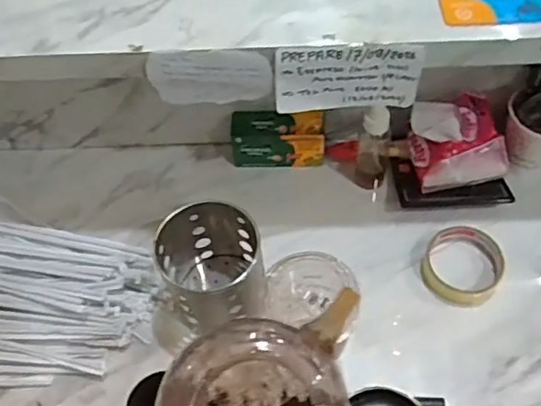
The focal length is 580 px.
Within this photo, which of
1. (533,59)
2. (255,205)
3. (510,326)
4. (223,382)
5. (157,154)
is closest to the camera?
(223,382)

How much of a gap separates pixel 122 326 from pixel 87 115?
0.28m

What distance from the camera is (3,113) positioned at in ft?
2.40

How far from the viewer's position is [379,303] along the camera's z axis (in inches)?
24.92

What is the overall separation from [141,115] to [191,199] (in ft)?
0.41

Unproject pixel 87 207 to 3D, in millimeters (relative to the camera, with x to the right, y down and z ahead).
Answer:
(-228, 6, 718)

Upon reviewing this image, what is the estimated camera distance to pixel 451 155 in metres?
0.64

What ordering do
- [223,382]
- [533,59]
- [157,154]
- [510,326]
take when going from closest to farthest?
[223,382] < [533,59] < [510,326] < [157,154]

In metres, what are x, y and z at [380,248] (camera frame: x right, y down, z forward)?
(0.126, 0.053, 0.665)

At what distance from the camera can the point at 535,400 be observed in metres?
0.57

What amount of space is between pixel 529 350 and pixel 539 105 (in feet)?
0.85

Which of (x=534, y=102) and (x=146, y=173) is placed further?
(x=146, y=173)

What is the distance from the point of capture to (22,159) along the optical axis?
0.76 meters

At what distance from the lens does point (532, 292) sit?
2.029 ft

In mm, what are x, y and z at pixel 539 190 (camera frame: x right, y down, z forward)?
(331, -16, 710)

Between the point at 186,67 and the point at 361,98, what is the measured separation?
0.535ft

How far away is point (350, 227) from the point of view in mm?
674

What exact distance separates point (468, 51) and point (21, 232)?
53.9cm

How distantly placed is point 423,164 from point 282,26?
25.3 centimetres

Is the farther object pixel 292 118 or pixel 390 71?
pixel 292 118

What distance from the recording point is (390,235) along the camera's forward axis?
67.2 centimetres

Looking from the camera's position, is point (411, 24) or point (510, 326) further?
point (510, 326)

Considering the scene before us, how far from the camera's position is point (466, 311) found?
0.62 meters
